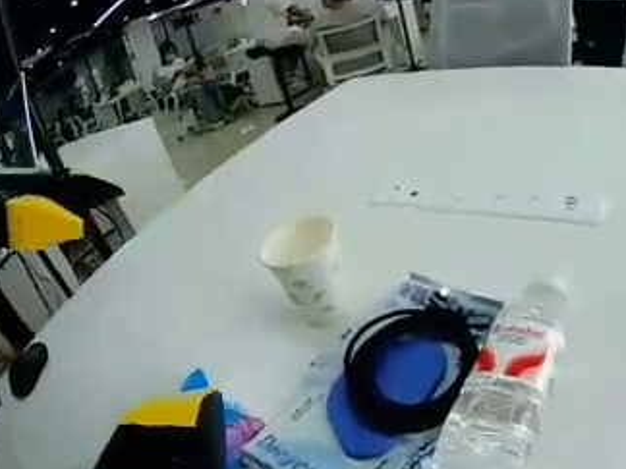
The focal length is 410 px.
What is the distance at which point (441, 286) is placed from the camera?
0.34m

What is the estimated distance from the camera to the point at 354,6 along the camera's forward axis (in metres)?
2.58

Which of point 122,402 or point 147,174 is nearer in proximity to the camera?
point 122,402

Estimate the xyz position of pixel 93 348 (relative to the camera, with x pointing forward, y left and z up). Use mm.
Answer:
(509, 322, -158)

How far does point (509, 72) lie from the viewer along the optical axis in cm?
82.8

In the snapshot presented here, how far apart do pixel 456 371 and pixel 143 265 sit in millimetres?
538

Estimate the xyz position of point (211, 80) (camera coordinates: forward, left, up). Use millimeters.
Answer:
(4513, 1277, 1762)

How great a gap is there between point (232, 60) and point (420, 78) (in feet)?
13.21

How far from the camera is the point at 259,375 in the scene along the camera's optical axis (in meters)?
0.37

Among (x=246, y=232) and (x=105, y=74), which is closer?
(x=246, y=232)

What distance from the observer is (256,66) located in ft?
13.83

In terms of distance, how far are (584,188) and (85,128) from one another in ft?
20.91

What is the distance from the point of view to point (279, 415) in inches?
12.34

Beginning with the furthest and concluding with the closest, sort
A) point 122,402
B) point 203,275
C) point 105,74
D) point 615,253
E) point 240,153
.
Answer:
point 105,74 → point 240,153 → point 203,275 → point 122,402 → point 615,253

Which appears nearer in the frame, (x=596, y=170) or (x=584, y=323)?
(x=584, y=323)

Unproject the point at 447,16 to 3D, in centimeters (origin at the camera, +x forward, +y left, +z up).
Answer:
(103.6, -36.3, 64.7)

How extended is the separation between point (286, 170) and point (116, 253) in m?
0.37

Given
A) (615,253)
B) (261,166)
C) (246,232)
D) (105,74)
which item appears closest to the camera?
(615,253)

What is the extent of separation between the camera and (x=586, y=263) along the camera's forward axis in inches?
12.59

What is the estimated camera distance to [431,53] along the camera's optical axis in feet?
3.64

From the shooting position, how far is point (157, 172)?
2.20 meters

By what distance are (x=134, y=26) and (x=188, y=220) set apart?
6132mm

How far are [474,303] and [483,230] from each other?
135 millimetres
